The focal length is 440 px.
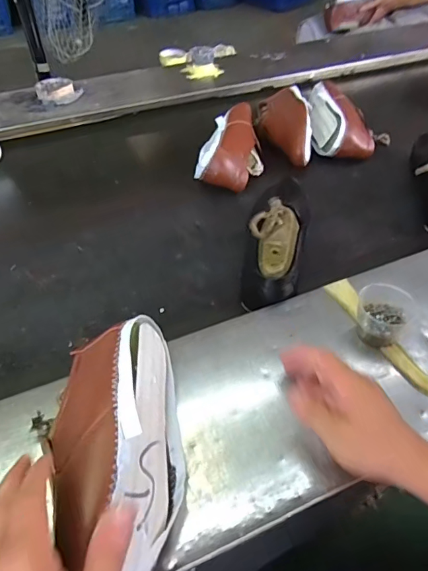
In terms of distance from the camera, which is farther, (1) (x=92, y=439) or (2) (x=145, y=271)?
(2) (x=145, y=271)

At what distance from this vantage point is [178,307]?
60.8cm

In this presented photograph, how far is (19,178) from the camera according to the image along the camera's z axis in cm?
87.4

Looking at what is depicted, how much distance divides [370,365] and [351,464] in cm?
14.7

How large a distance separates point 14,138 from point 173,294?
54.6 centimetres

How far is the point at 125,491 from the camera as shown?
1.073ft

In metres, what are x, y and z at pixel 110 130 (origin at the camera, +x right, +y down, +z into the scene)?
(-0.233, -0.350, 0.989)

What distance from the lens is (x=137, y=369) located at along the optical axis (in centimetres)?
39.7

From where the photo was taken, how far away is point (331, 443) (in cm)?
38.3

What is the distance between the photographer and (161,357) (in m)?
0.452

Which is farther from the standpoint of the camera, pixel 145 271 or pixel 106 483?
pixel 145 271

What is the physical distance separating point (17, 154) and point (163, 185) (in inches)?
12.80

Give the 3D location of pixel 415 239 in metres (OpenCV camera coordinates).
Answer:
(0.335, -0.076, 0.728)

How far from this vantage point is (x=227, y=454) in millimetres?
423

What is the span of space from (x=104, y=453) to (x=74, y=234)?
47.3cm

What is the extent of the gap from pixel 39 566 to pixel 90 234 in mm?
554

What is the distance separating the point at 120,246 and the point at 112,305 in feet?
0.394

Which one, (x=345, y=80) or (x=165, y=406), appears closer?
(x=165, y=406)

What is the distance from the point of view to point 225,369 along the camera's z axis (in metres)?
0.485

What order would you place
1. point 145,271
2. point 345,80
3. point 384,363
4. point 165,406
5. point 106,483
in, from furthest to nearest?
point 345,80 → point 145,271 → point 384,363 → point 165,406 → point 106,483

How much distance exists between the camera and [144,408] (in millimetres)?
384

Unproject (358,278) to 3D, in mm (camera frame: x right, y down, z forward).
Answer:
(197, -9, 594)

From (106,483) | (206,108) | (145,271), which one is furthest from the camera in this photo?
(206,108)
